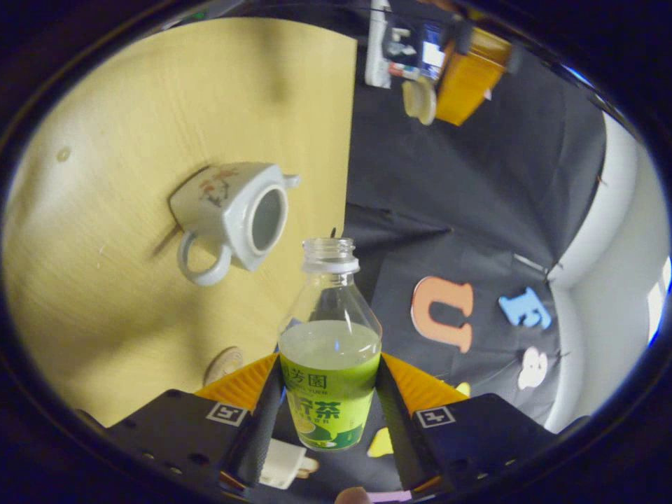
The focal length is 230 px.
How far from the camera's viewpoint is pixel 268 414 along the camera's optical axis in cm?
7.7

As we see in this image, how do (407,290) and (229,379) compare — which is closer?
(229,379)

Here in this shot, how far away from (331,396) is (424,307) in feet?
2.411

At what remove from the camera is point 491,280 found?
797mm

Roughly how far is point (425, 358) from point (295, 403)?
2.232ft

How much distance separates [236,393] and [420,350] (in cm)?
72.3

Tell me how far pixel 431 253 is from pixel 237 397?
2.907 feet

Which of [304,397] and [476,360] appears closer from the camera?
[304,397]

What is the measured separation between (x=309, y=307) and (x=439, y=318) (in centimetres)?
75.8

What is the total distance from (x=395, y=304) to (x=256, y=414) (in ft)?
2.431

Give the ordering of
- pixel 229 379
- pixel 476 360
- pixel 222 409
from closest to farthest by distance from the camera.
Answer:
pixel 222 409, pixel 229 379, pixel 476 360

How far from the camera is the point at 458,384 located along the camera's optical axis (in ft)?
1.867

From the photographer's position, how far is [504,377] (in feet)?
1.858

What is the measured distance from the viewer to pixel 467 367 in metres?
0.609

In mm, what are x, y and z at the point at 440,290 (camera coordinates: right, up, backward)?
(389, -151, -782)

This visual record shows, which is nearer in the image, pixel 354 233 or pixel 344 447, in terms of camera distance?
pixel 344 447

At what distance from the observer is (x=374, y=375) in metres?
0.109

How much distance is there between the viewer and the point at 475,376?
1.905 feet

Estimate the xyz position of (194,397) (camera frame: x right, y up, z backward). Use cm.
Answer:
(-5.7, -6.5, -6.1)

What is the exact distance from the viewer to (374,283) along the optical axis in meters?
0.800

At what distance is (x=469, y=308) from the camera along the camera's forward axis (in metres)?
0.744

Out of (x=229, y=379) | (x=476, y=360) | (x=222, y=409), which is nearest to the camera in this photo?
(x=222, y=409)

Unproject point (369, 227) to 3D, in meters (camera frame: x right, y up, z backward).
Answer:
(0.132, 0.114, -0.904)
